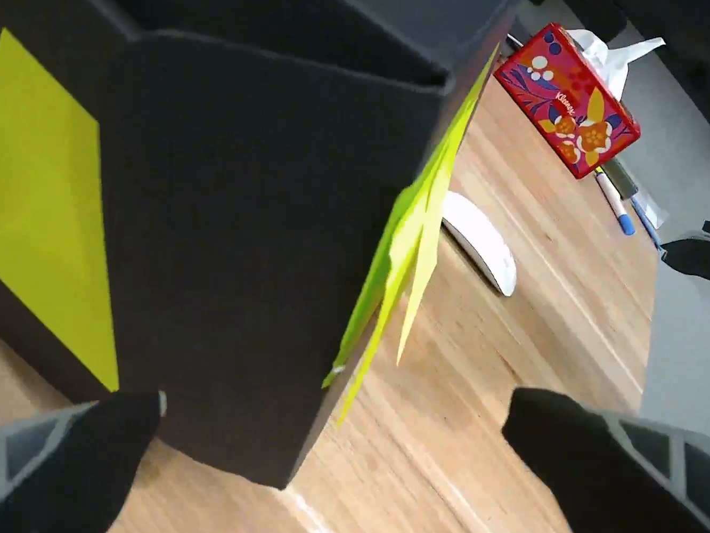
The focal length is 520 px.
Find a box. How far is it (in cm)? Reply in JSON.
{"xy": [565, 100], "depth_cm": 79.4}
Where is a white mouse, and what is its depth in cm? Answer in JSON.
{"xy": [466, 221], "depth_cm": 46.6}
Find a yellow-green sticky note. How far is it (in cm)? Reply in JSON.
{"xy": [26, 210], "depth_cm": 13.1}
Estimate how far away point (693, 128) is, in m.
1.063
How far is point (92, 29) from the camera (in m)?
0.095
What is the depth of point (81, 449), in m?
0.079
